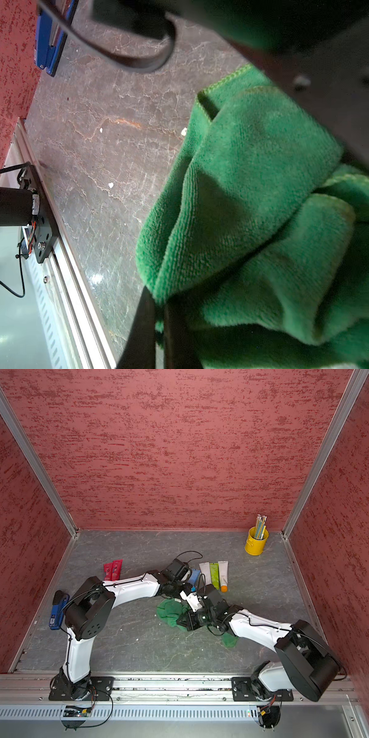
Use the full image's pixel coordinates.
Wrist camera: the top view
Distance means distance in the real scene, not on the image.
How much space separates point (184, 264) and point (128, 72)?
248 mm

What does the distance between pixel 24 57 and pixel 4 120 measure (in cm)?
16.7

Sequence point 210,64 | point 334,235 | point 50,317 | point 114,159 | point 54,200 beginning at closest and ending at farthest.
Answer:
point 334,235 < point 210,64 < point 114,159 < point 50,317 < point 54,200

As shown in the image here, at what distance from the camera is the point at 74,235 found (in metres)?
0.287

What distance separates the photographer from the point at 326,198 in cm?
10.8

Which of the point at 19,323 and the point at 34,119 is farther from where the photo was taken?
the point at 34,119

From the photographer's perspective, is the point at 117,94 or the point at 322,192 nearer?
the point at 322,192

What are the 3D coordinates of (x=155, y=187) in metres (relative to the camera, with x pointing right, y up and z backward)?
(-0.031, -0.003, -0.209)

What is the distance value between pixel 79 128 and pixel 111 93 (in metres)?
0.085

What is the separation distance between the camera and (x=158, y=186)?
0.206 metres

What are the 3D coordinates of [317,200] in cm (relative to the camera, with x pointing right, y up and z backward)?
(6.3, -0.7, -10.8)

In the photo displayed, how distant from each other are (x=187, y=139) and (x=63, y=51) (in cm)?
39.3

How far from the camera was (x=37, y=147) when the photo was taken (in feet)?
1.355

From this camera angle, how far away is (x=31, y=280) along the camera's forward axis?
34.5 cm

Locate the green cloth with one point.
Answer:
(252,208)

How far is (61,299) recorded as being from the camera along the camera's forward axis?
0.933ft

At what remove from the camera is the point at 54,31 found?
375 mm

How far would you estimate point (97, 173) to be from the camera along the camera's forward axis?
0.271 m
